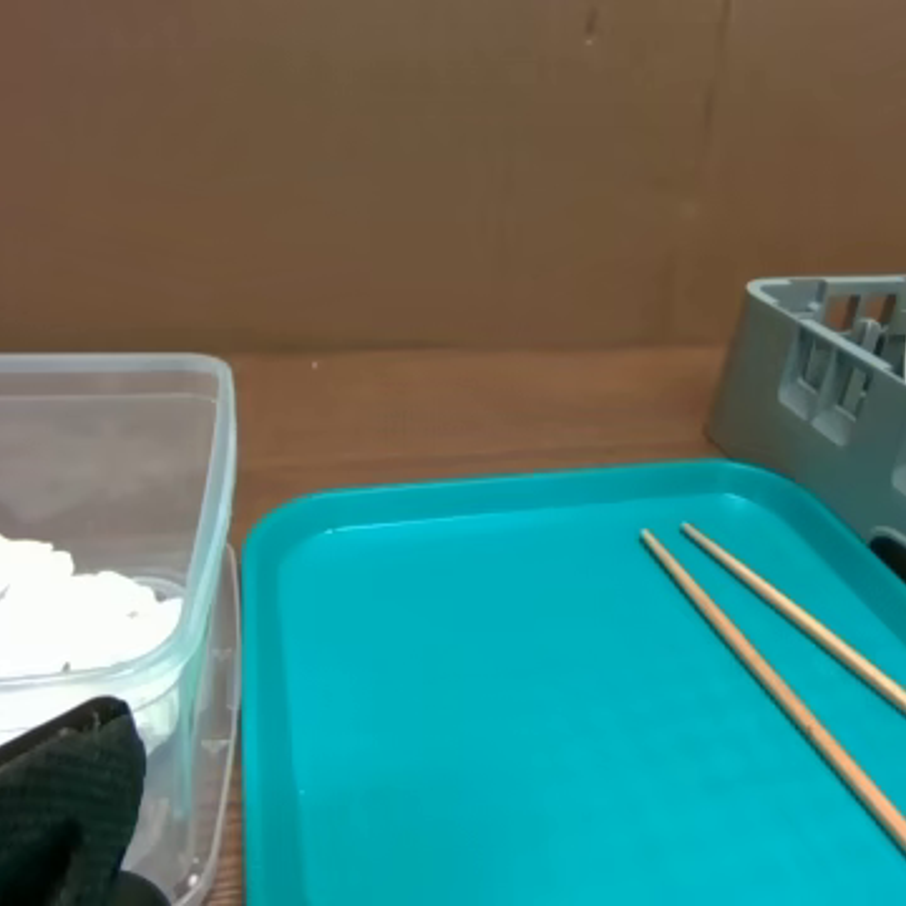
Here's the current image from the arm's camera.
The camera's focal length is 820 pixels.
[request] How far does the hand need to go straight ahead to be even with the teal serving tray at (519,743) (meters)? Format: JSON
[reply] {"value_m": 0.154}
